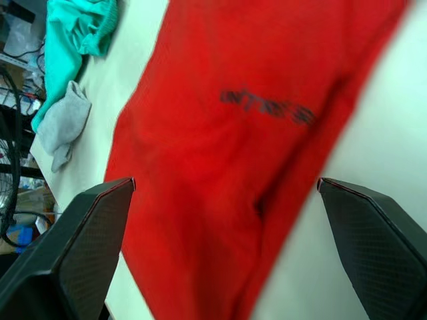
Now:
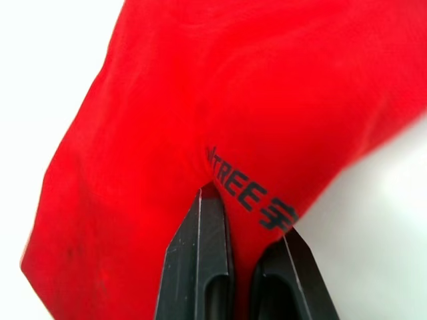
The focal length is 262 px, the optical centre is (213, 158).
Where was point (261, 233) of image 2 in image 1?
moved
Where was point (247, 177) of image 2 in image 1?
moved
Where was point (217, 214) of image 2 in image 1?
moved
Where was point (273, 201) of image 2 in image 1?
moved
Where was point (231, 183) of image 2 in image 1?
moved
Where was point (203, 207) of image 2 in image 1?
moved
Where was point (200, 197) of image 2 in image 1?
moved
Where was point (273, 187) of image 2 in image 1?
moved
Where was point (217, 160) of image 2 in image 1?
moved
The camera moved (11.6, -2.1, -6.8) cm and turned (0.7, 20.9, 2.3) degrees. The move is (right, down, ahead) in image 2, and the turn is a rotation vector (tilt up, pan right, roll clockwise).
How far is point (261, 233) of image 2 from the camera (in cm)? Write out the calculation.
In image 1: it moved, so can't triangulate
Estimated depth ≈ 6.2 cm
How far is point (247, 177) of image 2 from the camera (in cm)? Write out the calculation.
In image 1: it moved, so can't triangulate
Estimated depth ≈ 6.7 cm
